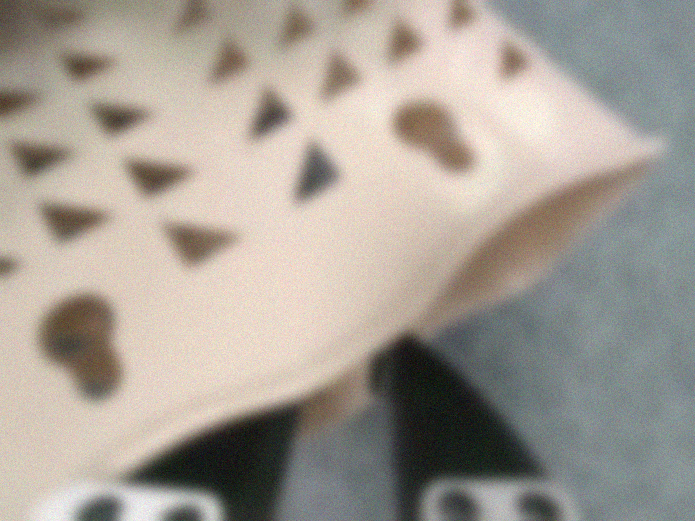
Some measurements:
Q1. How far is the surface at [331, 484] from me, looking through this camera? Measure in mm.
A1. ~218mm

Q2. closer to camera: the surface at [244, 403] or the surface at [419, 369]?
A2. the surface at [244, 403]

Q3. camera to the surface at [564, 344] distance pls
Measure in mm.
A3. ~253mm

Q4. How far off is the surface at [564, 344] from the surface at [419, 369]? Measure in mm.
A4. ~168mm

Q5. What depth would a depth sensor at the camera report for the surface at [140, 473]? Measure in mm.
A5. ~82mm

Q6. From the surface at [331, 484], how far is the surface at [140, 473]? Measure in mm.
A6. ~153mm

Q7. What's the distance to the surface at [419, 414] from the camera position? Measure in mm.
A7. ~99mm

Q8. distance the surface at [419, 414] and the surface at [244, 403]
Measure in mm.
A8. ~35mm

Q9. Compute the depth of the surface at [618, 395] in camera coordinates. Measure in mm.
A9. ~262mm

